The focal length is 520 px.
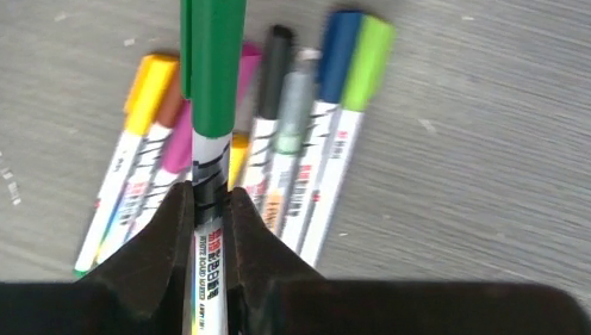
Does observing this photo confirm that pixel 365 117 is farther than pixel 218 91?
Yes

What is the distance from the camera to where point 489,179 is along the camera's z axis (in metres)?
0.261

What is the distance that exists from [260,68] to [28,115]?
0.403 ft

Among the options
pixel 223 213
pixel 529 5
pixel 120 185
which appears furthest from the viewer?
pixel 120 185

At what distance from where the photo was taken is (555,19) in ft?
0.743

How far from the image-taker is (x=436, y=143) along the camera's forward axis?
9.95 inches

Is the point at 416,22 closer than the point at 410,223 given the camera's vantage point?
Yes

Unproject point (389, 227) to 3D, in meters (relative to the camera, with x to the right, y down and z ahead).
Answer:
(0.046, 0.030, 0.274)

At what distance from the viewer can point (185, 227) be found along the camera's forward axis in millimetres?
105

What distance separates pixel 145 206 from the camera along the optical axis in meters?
0.259

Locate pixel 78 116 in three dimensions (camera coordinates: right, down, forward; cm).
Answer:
(-11.0, -2.6, 24.6)

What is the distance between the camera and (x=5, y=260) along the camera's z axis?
28.9cm

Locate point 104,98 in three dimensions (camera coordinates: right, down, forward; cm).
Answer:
(-9.4, -3.4, 24.2)

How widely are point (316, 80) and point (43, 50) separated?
0.429 ft

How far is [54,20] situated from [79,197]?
0.096 m

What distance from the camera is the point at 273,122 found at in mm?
238

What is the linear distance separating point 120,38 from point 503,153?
18.6 cm

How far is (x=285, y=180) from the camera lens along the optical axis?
252mm

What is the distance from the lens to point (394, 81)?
23.9 cm

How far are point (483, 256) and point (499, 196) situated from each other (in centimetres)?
3.6

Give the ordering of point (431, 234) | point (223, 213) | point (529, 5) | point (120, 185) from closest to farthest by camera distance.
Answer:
point (223, 213) < point (529, 5) < point (120, 185) < point (431, 234)

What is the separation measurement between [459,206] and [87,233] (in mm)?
196
